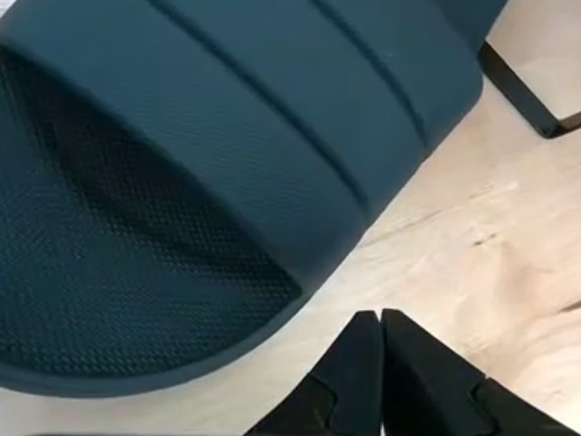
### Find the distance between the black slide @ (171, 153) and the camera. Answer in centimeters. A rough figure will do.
About 10 cm.

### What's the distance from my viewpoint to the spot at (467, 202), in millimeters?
Somewhere near 190 mm.

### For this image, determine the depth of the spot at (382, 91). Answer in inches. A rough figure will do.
Roughly 4 in.

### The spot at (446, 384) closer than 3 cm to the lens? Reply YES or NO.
NO

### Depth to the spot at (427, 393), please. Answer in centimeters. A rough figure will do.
Estimated at 6 cm.

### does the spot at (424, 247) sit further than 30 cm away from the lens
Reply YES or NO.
NO

